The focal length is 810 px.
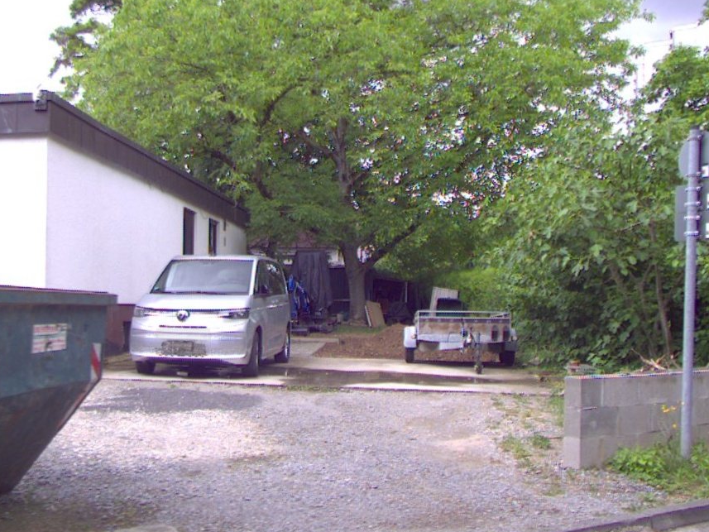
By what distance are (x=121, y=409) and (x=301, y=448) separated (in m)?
2.48

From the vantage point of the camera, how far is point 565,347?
1389cm

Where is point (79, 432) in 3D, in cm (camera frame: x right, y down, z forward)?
(-272, 158, 773)

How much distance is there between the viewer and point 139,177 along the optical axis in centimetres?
1577

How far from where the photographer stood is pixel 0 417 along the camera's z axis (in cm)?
453

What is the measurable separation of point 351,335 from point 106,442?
44.5 feet

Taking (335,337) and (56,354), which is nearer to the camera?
(56,354)

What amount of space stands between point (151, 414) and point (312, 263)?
46.0ft

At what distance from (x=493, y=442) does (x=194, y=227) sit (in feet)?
43.5

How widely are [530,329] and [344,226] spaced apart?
1026 cm

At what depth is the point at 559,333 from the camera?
14.5 m

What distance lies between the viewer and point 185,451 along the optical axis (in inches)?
287

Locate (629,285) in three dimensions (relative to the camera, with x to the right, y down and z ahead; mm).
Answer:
(3497, 267, 11184)

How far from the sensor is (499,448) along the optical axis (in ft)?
25.8

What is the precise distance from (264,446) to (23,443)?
2755 millimetres

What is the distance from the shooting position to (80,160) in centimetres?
1288

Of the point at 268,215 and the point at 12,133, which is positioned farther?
the point at 268,215

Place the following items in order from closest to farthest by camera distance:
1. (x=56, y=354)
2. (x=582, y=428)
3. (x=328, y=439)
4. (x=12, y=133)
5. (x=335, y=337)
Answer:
1. (x=56, y=354)
2. (x=582, y=428)
3. (x=328, y=439)
4. (x=12, y=133)
5. (x=335, y=337)

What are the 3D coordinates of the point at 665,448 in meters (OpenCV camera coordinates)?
(2.61, 1.50, 7.32)

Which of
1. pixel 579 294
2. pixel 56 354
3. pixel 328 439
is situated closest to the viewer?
pixel 56 354

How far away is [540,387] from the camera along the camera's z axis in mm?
10761

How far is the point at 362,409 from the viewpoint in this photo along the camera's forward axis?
9.57 metres

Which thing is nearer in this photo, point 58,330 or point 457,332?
point 58,330
